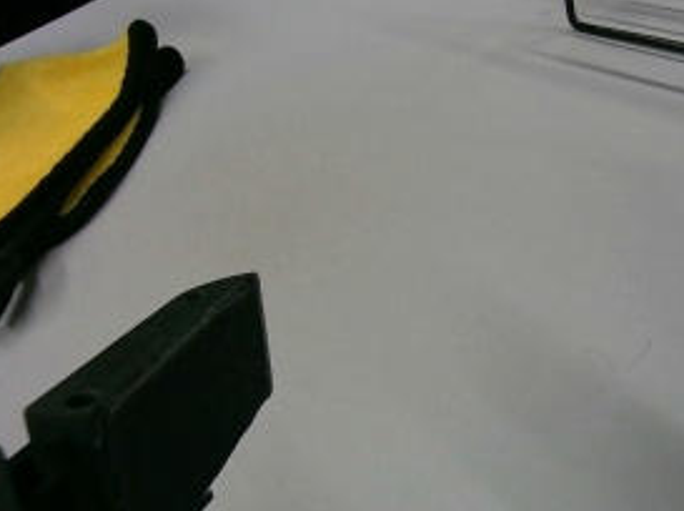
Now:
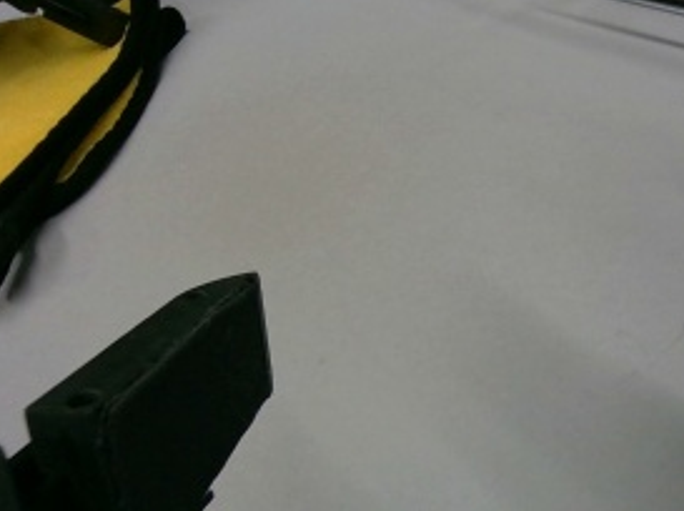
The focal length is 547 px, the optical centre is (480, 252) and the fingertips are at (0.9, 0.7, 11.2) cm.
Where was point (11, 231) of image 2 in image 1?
[14, 261]
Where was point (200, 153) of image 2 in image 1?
[197, 186]
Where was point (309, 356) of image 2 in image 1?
[297, 377]
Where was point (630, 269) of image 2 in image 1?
[598, 290]
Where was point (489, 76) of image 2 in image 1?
[472, 112]
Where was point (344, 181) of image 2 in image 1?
[334, 211]
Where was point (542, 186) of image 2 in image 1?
[520, 214]
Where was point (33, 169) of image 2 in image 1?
[38, 202]
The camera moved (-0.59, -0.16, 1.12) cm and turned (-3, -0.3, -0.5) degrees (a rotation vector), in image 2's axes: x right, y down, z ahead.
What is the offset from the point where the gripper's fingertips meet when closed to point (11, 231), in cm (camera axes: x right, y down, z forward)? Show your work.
In image 1: (14, 261)
Lens distortion: small
With the camera's turn undone = (14, 261) rotated by (3, 0.3, 0.5) degrees = (19, 228)
Shift in x = 19 - 11 = 8 px, too small to triangulate
Depth ≈ 23.4 cm
Right of the camera ≈ -20.3 cm
Down from the camera ≈ -0.9 cm
Offset = (right, down, depth) - fingertips = (-20.3, -0.9, 23.4) - (0.9, 0.7, 11.2) = (-21.2, -1.6, 12.2) cm
Between the fingers? no
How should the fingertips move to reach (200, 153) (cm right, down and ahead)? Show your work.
In image 1: (197, 186)
Lens distortion: small
With the camera's turn undone = (197, 186) rotated by (3, 0.3, 0.5) degrees = (199, 154)
Shift in x = 199 - 200 = -1 px, too small to triangulate
Depth ≈ 25.7 cm
Right of the camera ≈ -13.3 cm
Down from the camera ≈ -4.7 cm
Offset = (right, down, depth) - fingertips = (-13.3, -4.7, 25.7) - (0.9, 0.7, 11.2) = (-14.2, -5.4, 14.5) cm
Between the fingers? no
